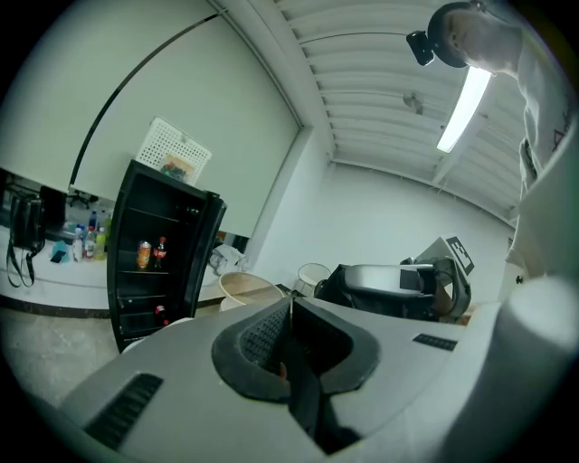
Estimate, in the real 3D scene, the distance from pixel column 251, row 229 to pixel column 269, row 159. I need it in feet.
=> Roughly 2.9 feet.
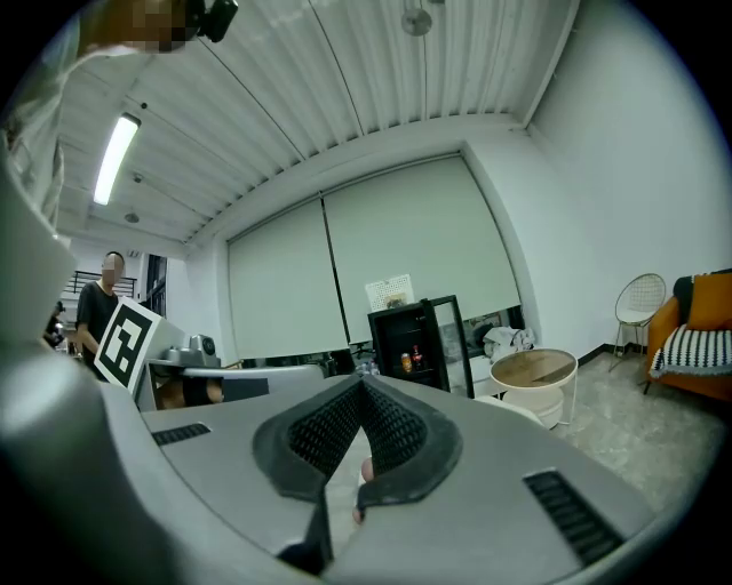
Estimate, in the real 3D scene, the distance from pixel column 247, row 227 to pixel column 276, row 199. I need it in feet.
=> Roughly 2.3 feet.
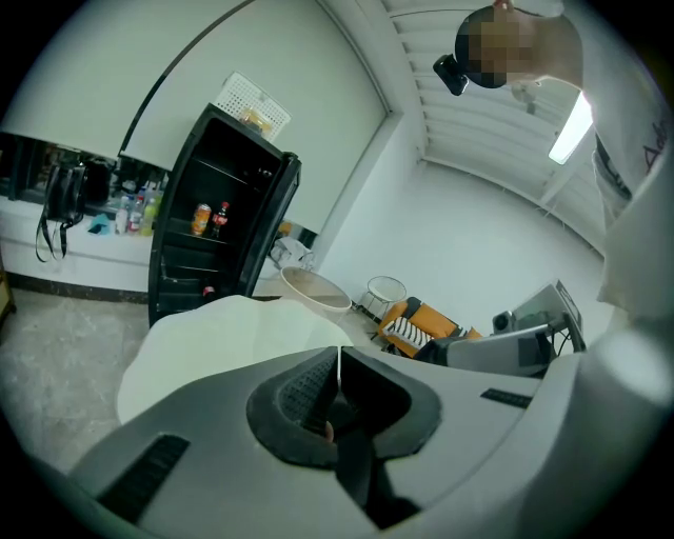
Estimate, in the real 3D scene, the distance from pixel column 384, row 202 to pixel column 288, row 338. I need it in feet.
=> Roughly 6.6 feet.
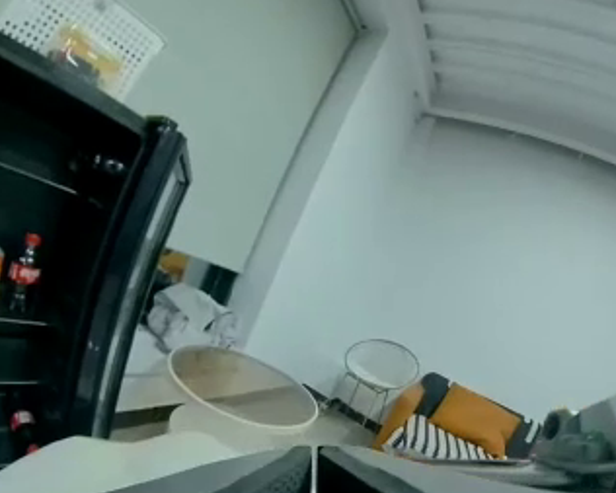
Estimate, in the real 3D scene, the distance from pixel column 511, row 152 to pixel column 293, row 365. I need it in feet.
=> Roughly 8.0 feet.
